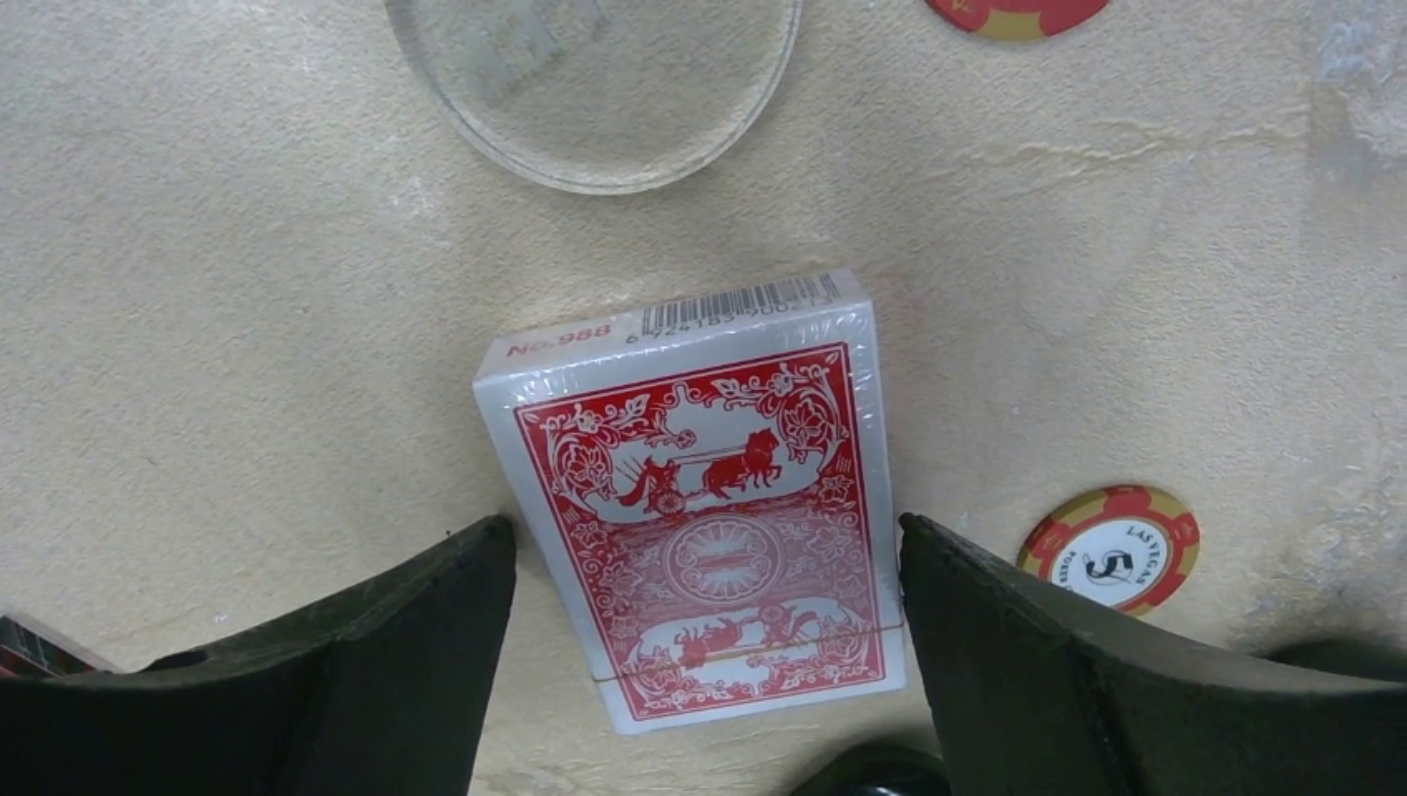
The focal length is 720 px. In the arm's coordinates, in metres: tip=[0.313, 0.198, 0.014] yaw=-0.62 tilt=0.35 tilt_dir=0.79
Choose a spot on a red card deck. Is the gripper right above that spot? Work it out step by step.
Red card deck: pixel (689, 481)
Going straight down, the gripper lands at: (707, 535)
Gap right in the picture ≈ -0.003 m
Gap up in the picture ≈ 0.022 m
Picture right, in the arm's axes = (cos(yaw), sin(yaw)) = (cos(-0.62), sin(-0.62)) = (0.814, -0.581)
Picture up, in the arm's axes = (-sin(yaw), cos(yaw)) = (0.581, 0.814)
Move = gap right · picture right + gap up · picture up = -0.003 · (0.814, -0.581) + 0.022 · (0.581, 0.814) = (0.010, 0.020) m
New position = tip + move = (0.313, 0.198) + (0.010, 0.020) = (0.323, 0.218) m
Length of the move = √(0.010² + 0.020²) = 0.022 m
Lined up (within 0.02 m)? 0.022 ≥ 0.02, so no
